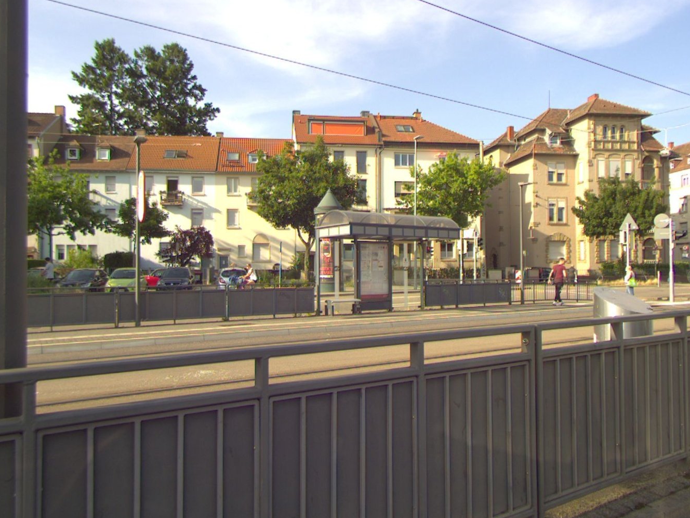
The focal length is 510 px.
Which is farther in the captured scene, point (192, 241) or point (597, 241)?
point (597, 241)

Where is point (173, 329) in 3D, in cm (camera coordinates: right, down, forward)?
(-362, 143, 1061)

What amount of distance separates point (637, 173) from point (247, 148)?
38.5 m

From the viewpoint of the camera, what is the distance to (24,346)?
28.8 feet

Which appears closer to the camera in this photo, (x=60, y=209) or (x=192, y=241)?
(x=60, y=209)

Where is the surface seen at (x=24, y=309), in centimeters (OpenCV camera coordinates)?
(-729, 111, 1126)

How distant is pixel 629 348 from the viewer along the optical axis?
746 cm

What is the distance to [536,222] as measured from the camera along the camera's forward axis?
5258 cm

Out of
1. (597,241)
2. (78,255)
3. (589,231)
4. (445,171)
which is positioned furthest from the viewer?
(597,241)

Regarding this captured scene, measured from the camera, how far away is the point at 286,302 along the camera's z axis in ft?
49.1

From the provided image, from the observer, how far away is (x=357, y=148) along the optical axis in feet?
163

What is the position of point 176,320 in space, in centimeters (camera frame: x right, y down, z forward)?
(-435, 151, 1300)

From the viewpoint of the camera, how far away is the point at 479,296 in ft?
63.9

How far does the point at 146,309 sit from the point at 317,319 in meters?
4.37

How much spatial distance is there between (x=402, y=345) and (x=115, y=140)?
156 feet

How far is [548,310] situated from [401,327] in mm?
6733

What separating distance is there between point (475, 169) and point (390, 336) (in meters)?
29.2

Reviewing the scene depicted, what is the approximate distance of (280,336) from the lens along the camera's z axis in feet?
36.2

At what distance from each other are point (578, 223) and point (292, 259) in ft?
82.7

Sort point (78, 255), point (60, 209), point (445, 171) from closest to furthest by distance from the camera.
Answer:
point (60, 209)
point (445, 171)
point (78, 255)

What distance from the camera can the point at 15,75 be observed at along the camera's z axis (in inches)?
56.0

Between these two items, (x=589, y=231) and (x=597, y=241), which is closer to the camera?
(x=589, y=231)

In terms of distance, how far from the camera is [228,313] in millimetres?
14187
